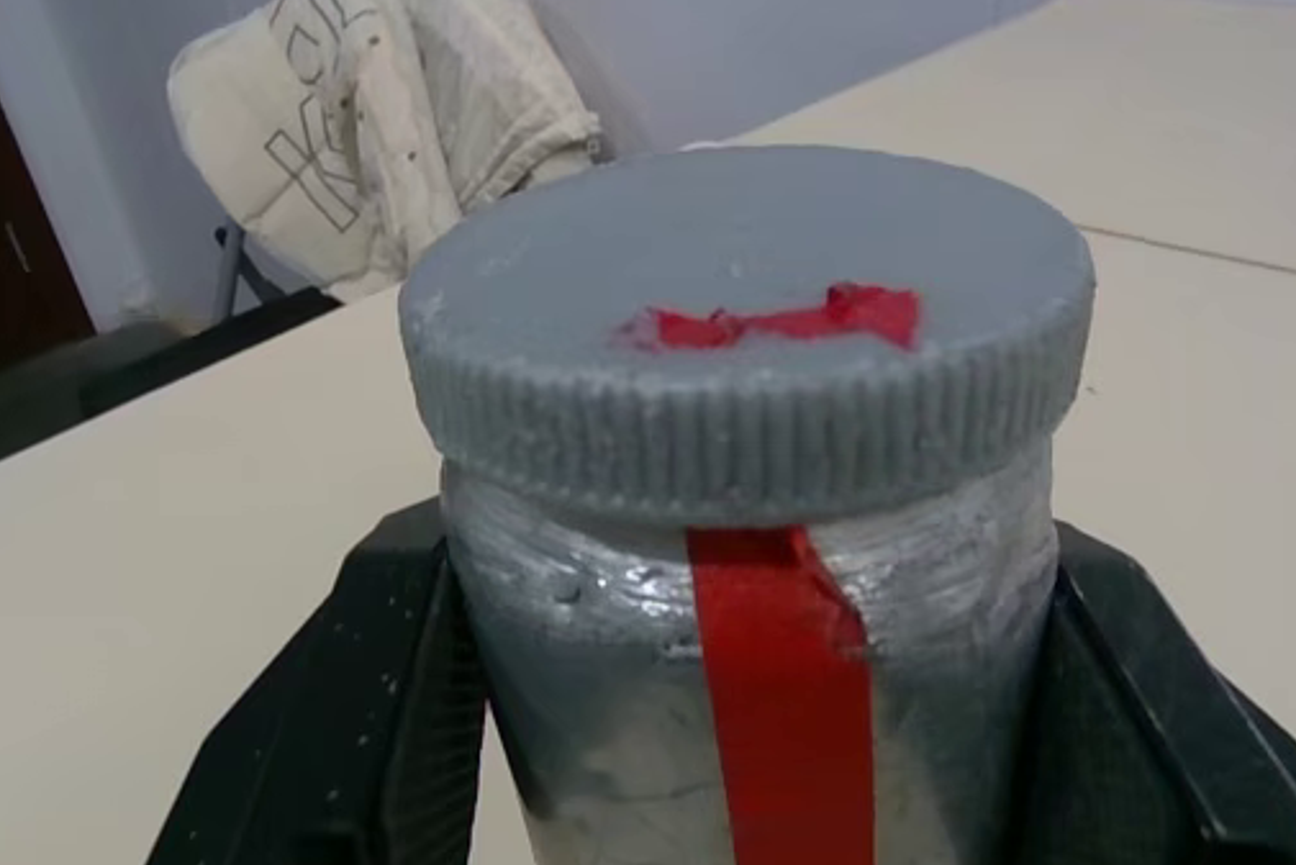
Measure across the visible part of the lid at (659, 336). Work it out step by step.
Actual size ≈ 4.2 cm
Endpoints: (404, 336), (1084, 336)
Size in the image = 1084 - 404 = 680 px
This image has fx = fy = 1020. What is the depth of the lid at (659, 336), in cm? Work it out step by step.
Depth = focal length × actual size / size in the image = 1020 × 4.2 / 680 = 6.3 cm
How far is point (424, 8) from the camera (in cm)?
94.1
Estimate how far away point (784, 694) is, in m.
0.06
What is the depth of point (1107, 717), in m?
0.06
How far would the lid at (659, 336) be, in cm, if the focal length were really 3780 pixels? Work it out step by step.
Depth = focal length × actual size / size in the image = 3780 × 4.2 / 680 = 23.3 cm
